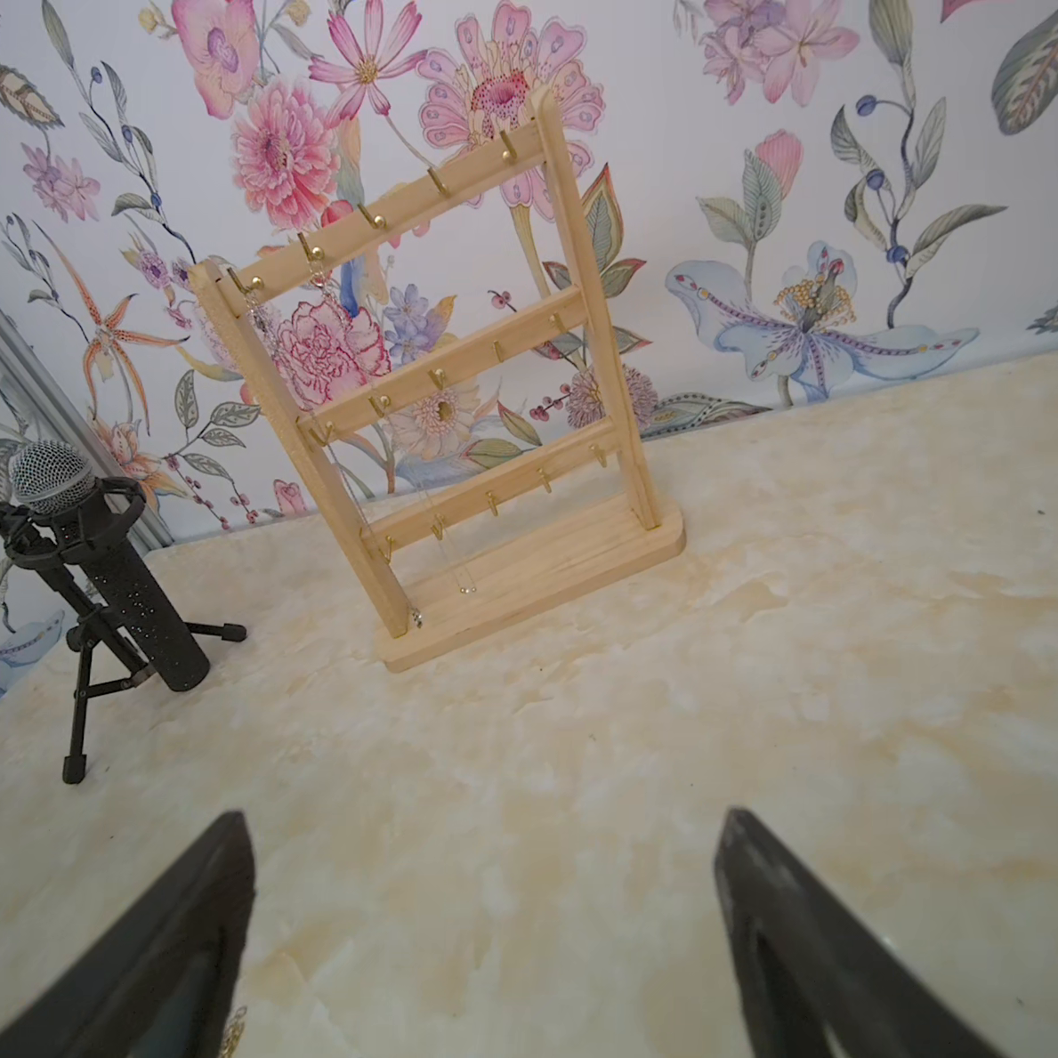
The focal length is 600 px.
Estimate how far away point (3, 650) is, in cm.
75.2
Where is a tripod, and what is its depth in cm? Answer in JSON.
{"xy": [36, 553], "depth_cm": 43.8}
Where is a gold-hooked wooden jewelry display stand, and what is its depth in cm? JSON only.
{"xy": [624, 536], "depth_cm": 44.8}
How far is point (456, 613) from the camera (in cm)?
45.8
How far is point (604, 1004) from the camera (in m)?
0.241
